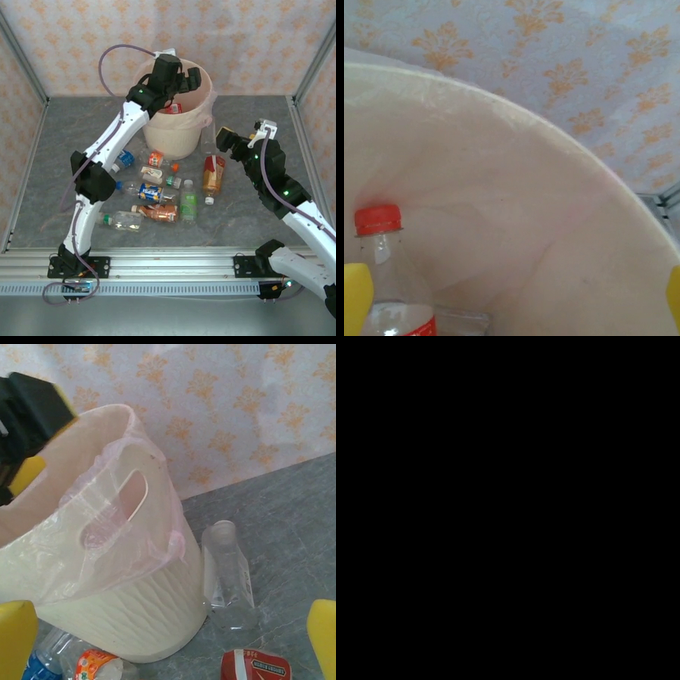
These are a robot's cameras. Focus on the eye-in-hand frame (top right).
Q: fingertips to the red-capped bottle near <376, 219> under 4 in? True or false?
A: False
